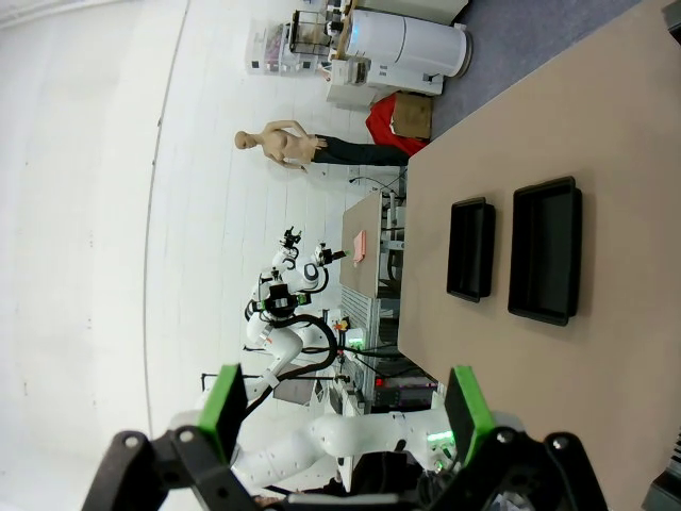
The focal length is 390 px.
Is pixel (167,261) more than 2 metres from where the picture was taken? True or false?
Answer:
true
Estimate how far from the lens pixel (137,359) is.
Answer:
~3.35 metres
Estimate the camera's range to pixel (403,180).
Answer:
~3.77 metres
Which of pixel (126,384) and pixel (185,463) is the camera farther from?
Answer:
pixel (126,384)
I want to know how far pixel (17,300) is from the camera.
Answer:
~3.06 metres
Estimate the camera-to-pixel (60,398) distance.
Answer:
~3.17 metres
